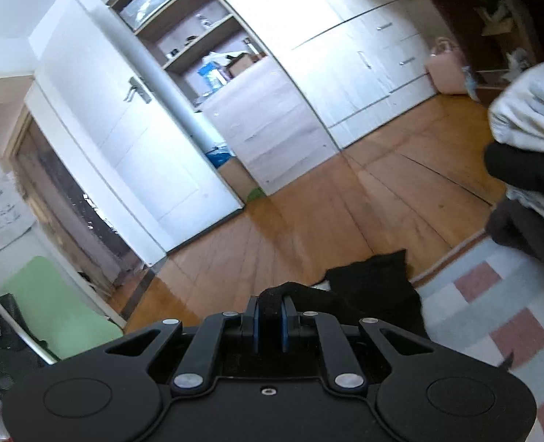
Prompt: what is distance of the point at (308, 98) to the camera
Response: 1213 millimetres.

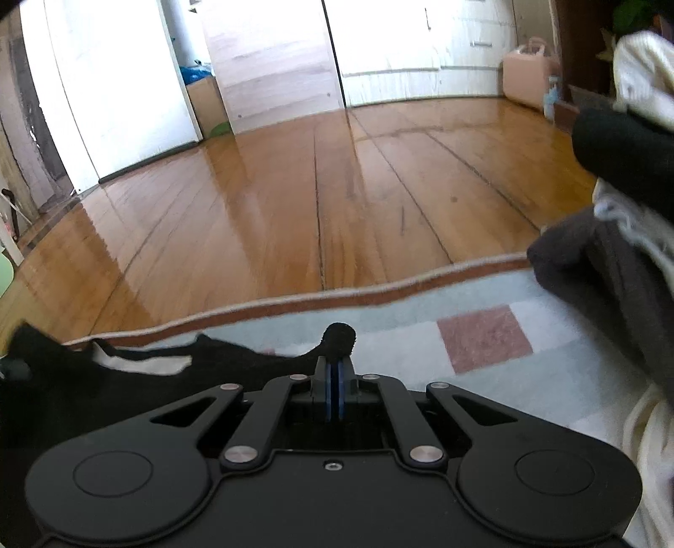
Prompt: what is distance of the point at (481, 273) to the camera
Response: 279 millimetres.

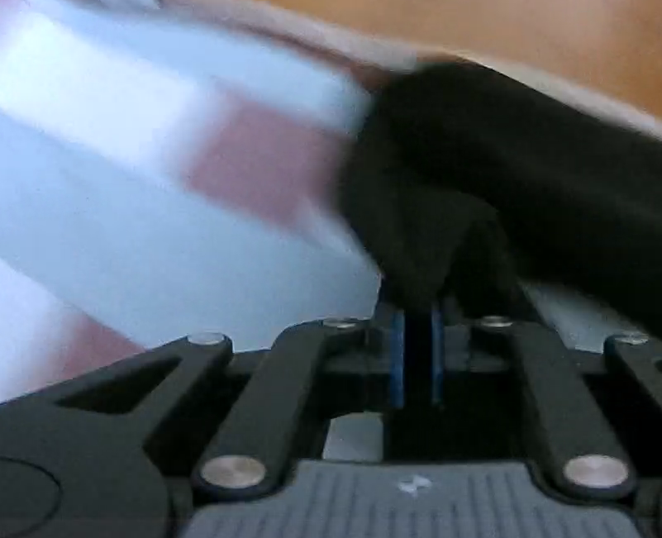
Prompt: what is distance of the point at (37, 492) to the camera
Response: 64 millimetres.

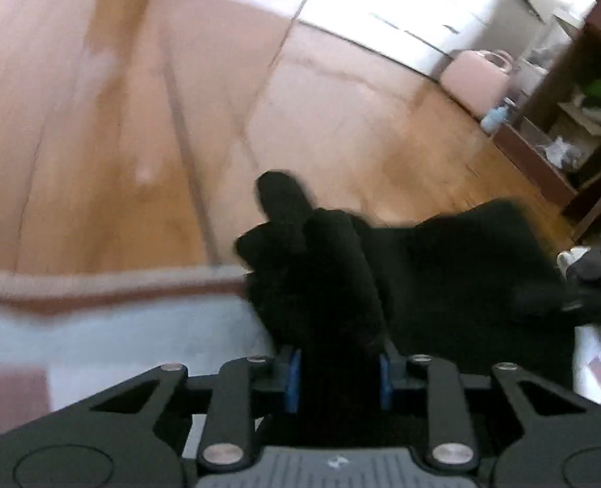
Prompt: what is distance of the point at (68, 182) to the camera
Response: 248 millimetres.

